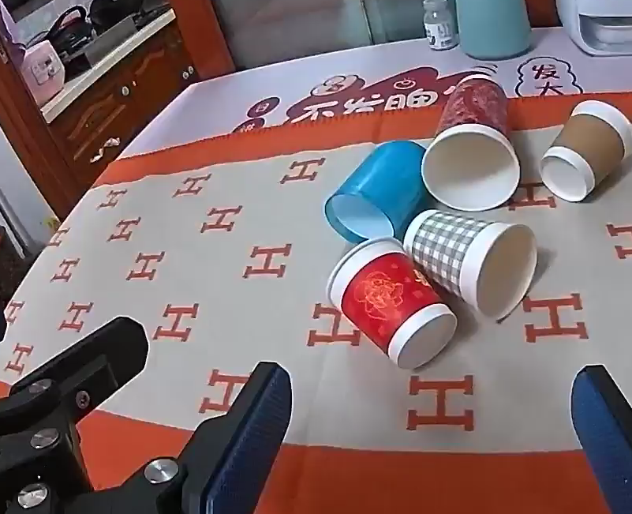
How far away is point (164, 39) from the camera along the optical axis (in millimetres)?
2078

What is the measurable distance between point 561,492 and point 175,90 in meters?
2.28

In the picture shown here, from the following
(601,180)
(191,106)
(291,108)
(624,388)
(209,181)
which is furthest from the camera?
(191,106)

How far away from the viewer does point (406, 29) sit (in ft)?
2.93

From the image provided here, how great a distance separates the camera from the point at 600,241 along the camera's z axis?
1.224ft

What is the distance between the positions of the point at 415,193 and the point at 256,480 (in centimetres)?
38.8

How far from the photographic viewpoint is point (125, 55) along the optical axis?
183.4 centimetres

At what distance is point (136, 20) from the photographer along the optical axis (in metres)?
2.01

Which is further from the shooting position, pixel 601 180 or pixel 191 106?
pixel 191 106

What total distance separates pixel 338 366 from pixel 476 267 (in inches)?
5.45

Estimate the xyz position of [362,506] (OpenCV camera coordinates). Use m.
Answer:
(0.024, 0.167, 0.296)

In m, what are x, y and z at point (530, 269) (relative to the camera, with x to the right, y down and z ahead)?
(0.172, 0.011, 0.363)

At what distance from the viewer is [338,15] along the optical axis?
0.92m

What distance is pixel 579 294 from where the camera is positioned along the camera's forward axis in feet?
1.14

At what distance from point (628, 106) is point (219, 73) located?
864 millimetres

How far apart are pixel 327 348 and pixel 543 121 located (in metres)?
0.38

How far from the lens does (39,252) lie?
172.3cm

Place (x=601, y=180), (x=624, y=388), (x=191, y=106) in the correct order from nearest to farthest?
1. (x=624, y=388)
2. (x=601, y=180)
3. (x=191, y=106)

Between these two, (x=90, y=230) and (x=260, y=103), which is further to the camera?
(x=260, y=103)

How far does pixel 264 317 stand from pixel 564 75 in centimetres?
52.8

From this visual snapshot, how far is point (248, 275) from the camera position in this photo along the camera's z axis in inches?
19.80

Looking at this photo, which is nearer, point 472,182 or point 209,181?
point 472,182

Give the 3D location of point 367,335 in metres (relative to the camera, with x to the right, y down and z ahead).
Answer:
(0.038, 0.059, 0.361)
